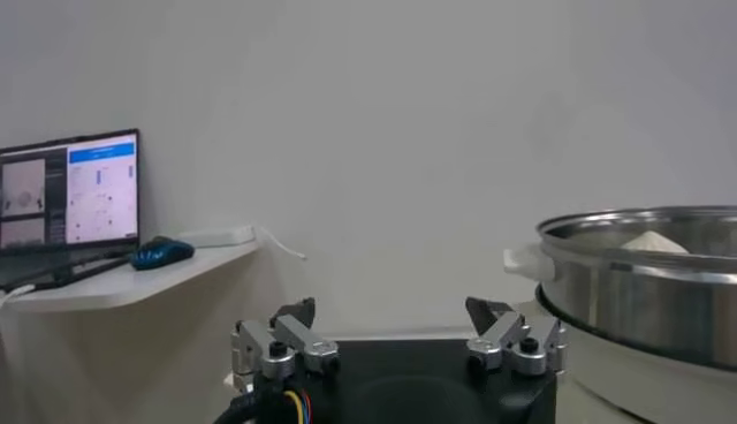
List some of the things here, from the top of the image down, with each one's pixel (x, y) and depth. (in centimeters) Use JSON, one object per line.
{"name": "white power adapter", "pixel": [242, 234], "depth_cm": 69.9}
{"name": "blue computer mouse", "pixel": [160, 251], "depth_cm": 54.8}
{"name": "silver metal steamer pot", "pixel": [681, 308], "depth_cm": 25.0}

